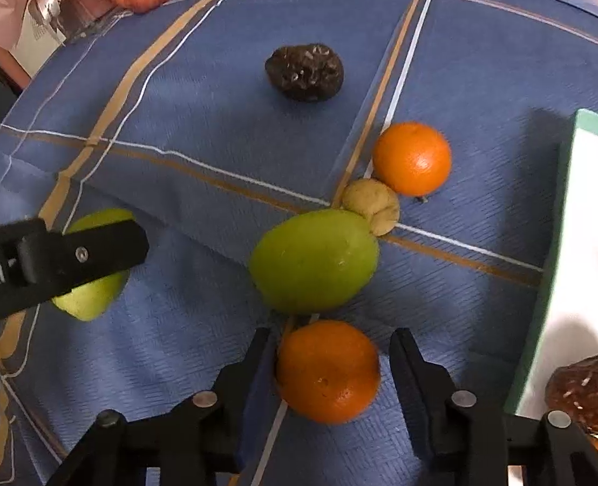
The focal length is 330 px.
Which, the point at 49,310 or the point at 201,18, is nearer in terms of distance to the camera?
the point at 49,310

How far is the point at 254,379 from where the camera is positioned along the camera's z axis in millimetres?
88

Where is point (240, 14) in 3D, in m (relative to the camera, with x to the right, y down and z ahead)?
(-0.058, -0.207, 0.246)

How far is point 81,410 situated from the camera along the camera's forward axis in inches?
5.91

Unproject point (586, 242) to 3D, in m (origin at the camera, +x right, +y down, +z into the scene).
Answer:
(0.136, -0.001, 0.113)

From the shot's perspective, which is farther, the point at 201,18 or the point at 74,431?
the point at 201,18

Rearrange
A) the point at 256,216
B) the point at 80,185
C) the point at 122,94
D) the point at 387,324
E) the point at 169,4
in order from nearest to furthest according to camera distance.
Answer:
the point at 387,324 < the point at 256,216 < the point at 80,185 < the point at 122,94 < the point at 169,4

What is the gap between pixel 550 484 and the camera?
40mm

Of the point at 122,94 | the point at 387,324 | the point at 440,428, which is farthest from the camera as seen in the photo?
the point at 122,94

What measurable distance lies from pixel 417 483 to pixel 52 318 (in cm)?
23.8

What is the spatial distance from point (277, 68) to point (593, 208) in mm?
193

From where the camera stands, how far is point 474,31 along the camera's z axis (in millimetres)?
175

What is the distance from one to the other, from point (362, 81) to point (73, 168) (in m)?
0.236

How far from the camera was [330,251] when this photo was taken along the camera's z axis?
4.43 inches

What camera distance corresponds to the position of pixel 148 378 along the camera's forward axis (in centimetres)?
14.7

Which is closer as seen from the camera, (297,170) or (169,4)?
(297,170)

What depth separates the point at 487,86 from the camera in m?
0.157

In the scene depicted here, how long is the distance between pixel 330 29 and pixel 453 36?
0.088 meters

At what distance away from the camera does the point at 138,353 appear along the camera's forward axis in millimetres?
153

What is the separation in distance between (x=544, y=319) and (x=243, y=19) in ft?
0.985

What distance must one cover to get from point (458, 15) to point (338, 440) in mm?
282

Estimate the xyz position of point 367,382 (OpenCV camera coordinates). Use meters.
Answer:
(0.023, 0.047, 0.104)

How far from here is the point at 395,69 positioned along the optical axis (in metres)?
0.176
